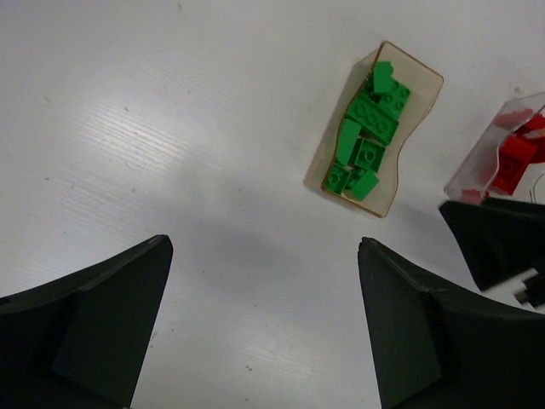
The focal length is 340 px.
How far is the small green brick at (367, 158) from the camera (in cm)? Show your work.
Actual size ≈ 3.3 cm
Edges: (364, 169), (373, 140)
Size in pixels = sqrt((373 - 364)^2 + (169 - 140)^2) = 30 px
Depth = focal length * actual size / size in pixels = 340 * 3.3 / 30 = 37.4 cm
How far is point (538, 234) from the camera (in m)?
0.229
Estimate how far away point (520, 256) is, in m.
0.238
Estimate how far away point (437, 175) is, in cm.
42.6
